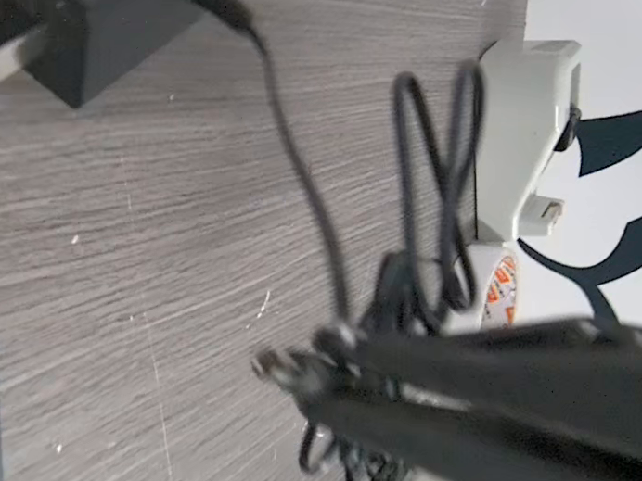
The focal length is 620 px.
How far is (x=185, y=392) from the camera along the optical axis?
8.50 inches

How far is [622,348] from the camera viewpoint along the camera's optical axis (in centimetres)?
12.4

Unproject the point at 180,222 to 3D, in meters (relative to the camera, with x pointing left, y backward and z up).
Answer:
(0.047, -0.205, 0.006)

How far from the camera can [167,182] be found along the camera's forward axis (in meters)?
0.198

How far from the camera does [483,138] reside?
1.478 ft

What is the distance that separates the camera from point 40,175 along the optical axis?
15.4 centimetres

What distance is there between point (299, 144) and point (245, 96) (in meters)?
0.041

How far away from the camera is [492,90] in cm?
43.8

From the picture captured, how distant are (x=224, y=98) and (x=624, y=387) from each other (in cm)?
14.8

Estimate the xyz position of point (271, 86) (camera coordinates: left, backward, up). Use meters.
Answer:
(0.021, -0.243, 0.053)

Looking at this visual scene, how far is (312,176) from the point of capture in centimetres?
27.8

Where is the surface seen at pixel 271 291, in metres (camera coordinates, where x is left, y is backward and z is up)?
(0.022, -0.258, -0.020)

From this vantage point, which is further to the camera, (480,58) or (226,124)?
(480,58)

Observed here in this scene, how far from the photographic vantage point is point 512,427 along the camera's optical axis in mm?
127

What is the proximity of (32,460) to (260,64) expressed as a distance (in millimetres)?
152

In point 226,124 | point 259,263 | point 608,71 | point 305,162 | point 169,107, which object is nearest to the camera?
point 169,107

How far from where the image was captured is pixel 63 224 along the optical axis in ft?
0.532

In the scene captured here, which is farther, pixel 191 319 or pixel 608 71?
pixel 608 71

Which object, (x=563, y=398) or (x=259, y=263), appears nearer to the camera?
(x=563, y=398)

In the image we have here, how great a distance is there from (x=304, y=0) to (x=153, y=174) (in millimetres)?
104

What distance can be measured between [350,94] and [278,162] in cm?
6.2

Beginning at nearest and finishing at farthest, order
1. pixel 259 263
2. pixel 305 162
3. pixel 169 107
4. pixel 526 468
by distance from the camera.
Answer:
pixel 526 468 → pixel 169 107 → pixel 259 263 → pixel 305 162

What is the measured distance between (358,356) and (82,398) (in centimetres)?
9.1
